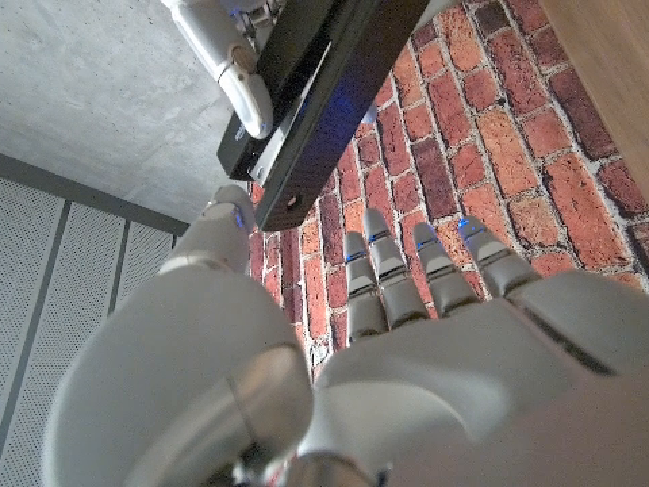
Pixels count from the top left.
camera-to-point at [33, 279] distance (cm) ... 109.0
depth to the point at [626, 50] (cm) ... 33.6
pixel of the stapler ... [321, 95]
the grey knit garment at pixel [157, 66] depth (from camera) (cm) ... No grey knit garment in view.
